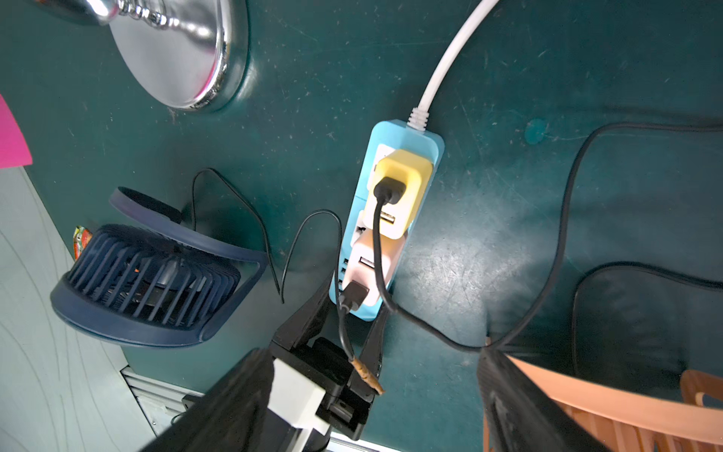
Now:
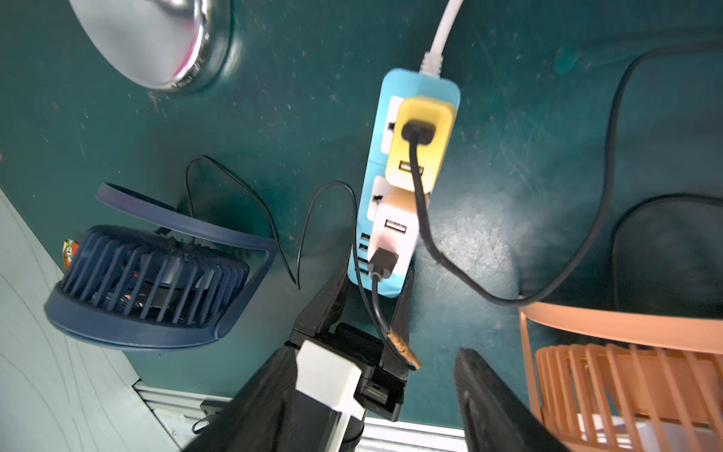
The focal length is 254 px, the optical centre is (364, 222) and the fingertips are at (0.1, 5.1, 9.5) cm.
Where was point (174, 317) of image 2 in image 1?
[164, 317]
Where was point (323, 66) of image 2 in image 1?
[323, 107]
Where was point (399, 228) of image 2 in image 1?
[372, 265]
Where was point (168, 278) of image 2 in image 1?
[164, 279]
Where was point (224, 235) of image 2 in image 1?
[219, 247]
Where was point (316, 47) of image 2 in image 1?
[319, 90]
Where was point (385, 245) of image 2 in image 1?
[358, 279]
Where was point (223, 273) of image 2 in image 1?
[214, 280]
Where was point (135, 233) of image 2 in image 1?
[140, 234]
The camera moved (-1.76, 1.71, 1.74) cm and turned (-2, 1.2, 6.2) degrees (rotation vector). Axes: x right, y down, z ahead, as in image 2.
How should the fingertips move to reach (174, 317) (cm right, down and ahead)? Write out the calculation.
In image 1: (164, 317)
Lens distortion: small
With the camera's turn undone = (164, 317) rotated by (2, -1.2, -6.2) degrees = (169, 330)
Shift in y = 330 - 317 = 13 px
Pixels from centre = 330 - 222 = 108 px
Depth = (focal length * move down - pixels from centre * move ahead) / shift = (254 * 1.71 - 108 * 1.74) / 13 = (434.34 - 187.92) / 13 = 246.42 / 13 = 19.0 cm
Right of the camera ~ -14.3 cm
Down from the camera ~ 6.6 cm
From the fingertips = (right, down, depth) - fingertips = (-14.3, 6.6, 19.0) - (0.1, 5.1, 9.5) = (-14.4, 1.5, 9.5) cm
Between the fingers? no
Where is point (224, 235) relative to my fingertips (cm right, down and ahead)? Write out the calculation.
In image 1: (219, 247)
Lens distortion: small
With the camera's turn undone = (219, 247) rotated by (2, -1.2, -6.2) degrees = (216, 254)
Shift in y = 254 - 235 = 19 px
Pixels from centre = 254 - 222 = 32 px
Depth = (focal length * move down - pixels from centre * move ahead) / shift = (254 * 1.71 - 32 * 1.74) / 19 = (434.34 - 55.68) / 19 = 378.66 / 19 = 19.9 cm
Right of the camera = (x - centre x) * depth / focal length = (224 - 364) * 19.9 / 254 = -11.0 cm
Down from the camera = (y - centre y) * depth / focal length = (235 - 222) * 19.9 / 254 = 1.0 cm
From the fingertips = (right, down, depth) - fingertips = (-11.0, 1.0, 19.9) - (0.1, 5.1, 9.5) = (-11.1, -4.1, 10.4) cm
Between the fingers? no
